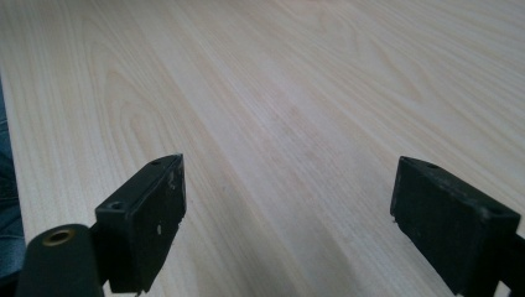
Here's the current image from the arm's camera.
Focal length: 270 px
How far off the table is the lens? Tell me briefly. It's 13.5 cm up.
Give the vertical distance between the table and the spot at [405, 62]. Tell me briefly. Its height is 0.0 cm.
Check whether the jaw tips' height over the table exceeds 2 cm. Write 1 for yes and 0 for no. 1.
